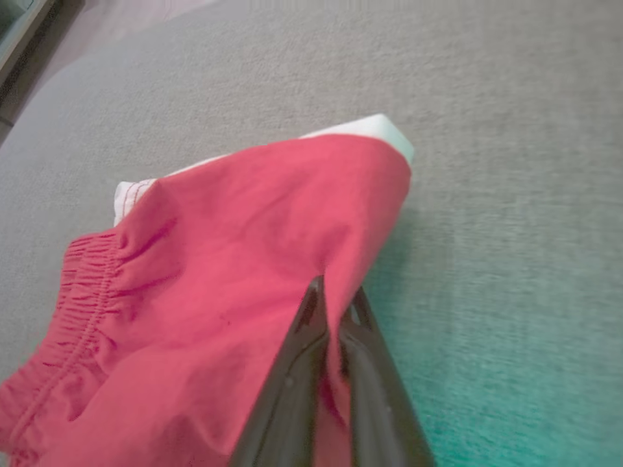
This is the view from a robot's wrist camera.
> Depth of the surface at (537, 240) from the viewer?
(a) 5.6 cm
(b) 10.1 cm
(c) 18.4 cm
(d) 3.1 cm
b
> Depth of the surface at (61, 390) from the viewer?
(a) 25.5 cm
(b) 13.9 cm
b
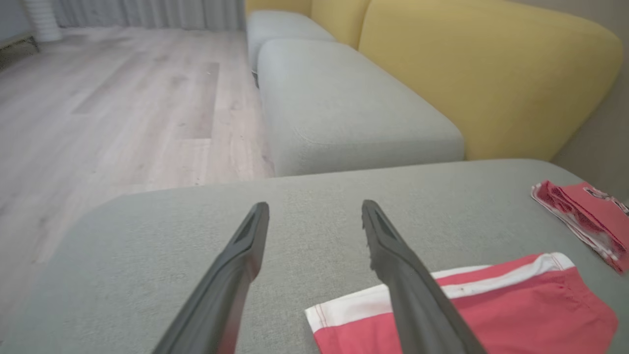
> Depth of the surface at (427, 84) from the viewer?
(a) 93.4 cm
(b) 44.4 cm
a
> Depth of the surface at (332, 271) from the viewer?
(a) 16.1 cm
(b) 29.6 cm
b
